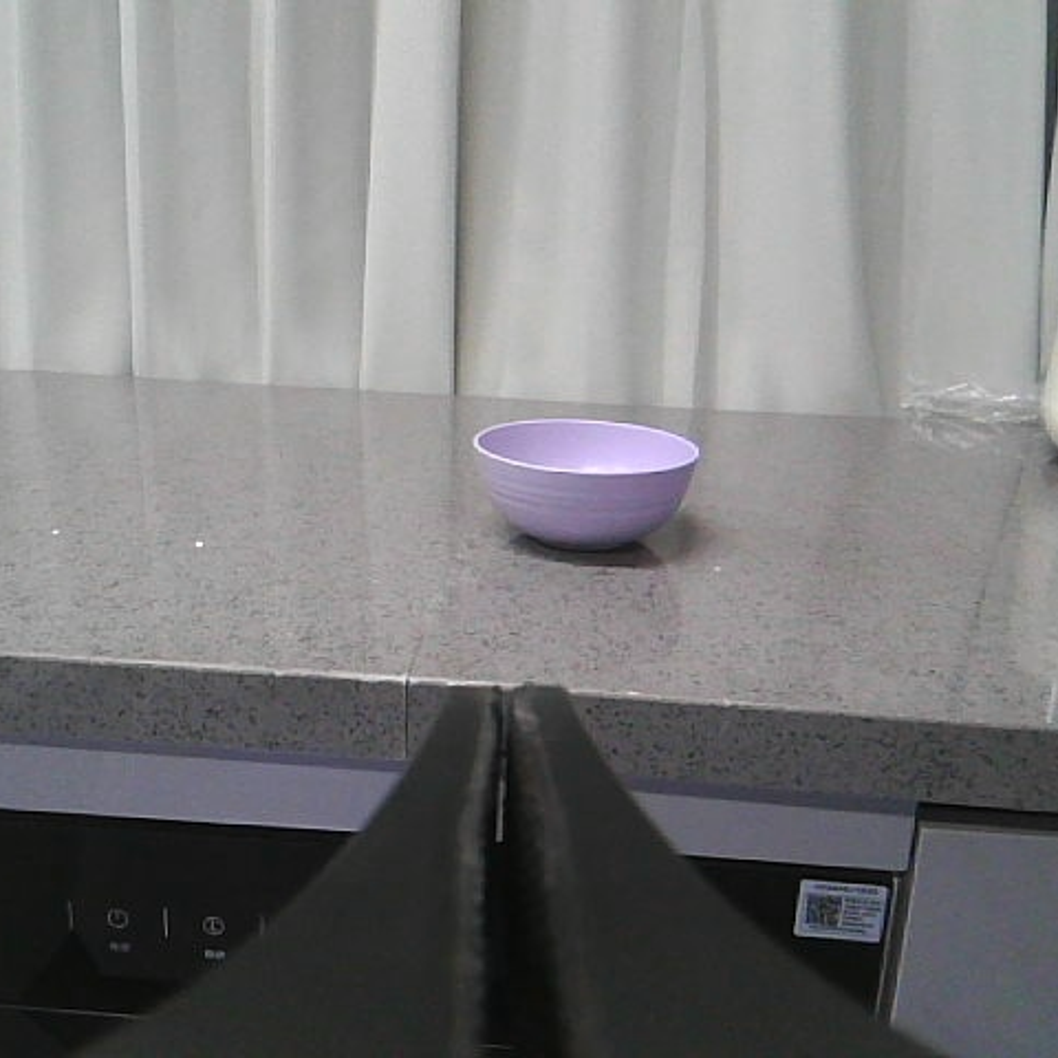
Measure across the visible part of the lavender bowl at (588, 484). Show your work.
Physical size ≈ 11.1 cm
Opposite edges: (488, 484), (686, 484)
Apparent size = 686 − 488 = 198 px
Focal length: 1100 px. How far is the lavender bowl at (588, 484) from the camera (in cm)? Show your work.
Depth = focal length × physical size ÷ apparent size = 1100 × 11.1 ÷ 198 = 61.7 cm
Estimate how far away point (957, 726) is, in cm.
45.5
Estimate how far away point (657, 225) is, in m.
1.044
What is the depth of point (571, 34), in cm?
100.9
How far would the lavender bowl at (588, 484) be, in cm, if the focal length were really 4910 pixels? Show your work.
Depth = focal length × physical size ÷ apparent size = 4910 × 11.1 ÷ 198 = 275.3 cm
